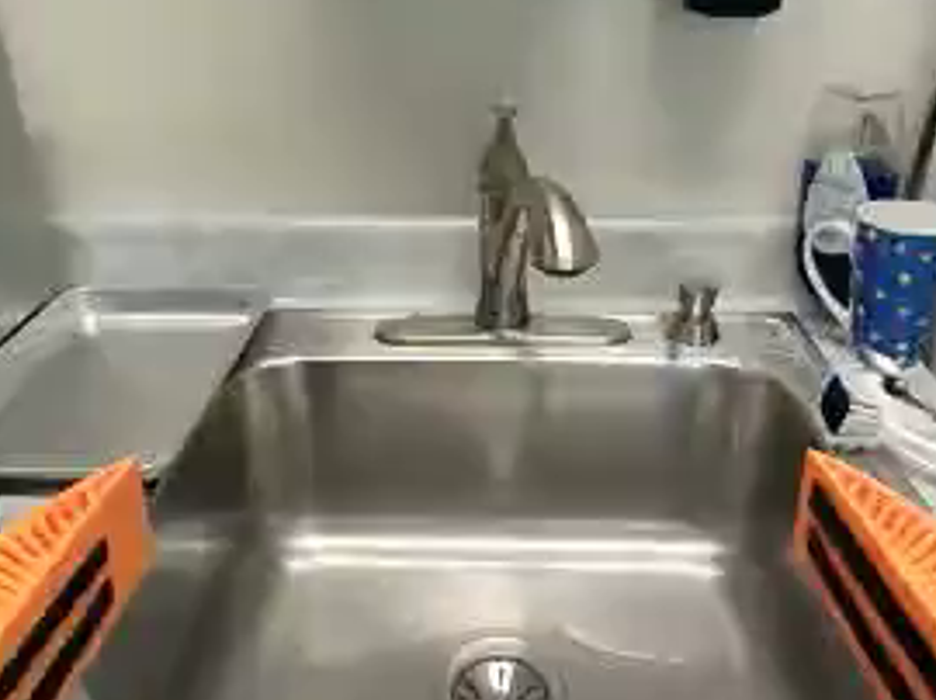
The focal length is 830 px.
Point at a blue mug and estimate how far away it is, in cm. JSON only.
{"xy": [899, 240], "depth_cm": 73.6}
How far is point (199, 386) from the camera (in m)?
0.777
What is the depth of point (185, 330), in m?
0.879
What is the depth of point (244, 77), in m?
0.859
